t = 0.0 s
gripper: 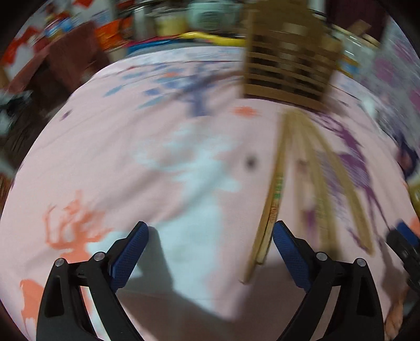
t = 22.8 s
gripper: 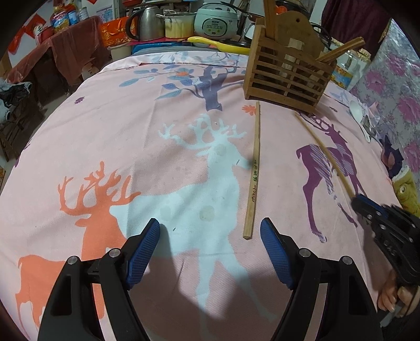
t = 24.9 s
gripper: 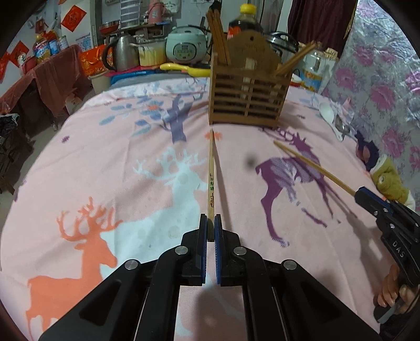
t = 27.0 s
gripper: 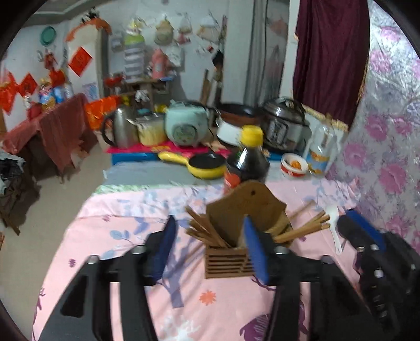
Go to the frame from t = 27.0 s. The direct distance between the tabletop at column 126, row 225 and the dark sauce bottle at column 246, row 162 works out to 34.8 centimetres.
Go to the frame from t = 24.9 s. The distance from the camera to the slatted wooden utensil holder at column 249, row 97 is 26.1 centimetres.
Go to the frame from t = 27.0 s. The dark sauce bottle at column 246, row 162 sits 24.6 centimetres from the camera.
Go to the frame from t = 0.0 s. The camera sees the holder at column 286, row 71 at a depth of 16.8 centimetres.
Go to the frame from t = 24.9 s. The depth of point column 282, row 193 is 20.3 centimetres.
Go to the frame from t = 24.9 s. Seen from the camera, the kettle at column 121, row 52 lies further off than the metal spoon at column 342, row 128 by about 18.7 centimetres.
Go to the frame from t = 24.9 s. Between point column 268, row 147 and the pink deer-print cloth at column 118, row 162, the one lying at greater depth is point column 268, row 147.
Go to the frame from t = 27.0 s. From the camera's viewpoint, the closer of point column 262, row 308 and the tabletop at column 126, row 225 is point column 262, row 308.
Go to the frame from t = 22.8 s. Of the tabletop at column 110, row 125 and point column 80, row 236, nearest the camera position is point column 80, row 236.
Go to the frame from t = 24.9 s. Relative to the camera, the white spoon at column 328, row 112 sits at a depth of 41.1 centimetres.
